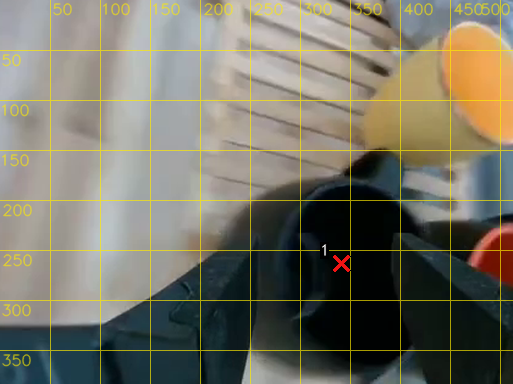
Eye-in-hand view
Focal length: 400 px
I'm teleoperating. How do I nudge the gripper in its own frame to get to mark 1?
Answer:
right: 2 centimetres, down: 7 centimetres, forward: 11 centimetres
